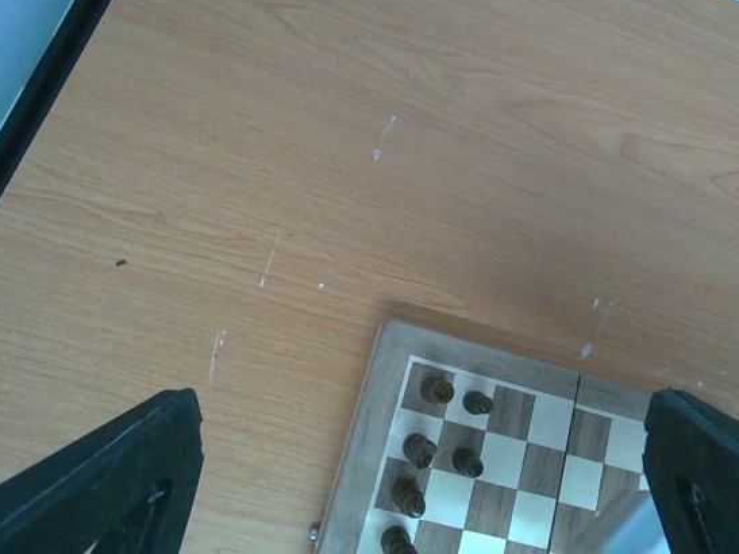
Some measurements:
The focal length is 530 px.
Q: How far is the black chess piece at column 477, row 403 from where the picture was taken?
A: Maybe 0.331 metres.
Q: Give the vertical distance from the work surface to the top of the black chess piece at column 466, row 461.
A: It reaches 0.051 metres.
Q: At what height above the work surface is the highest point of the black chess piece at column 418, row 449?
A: It reaches 0.057 metres.
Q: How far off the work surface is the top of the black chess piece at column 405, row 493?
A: Its top is 0.052 metres up.
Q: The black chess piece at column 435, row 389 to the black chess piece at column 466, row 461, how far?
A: Just about 0.047 metres.
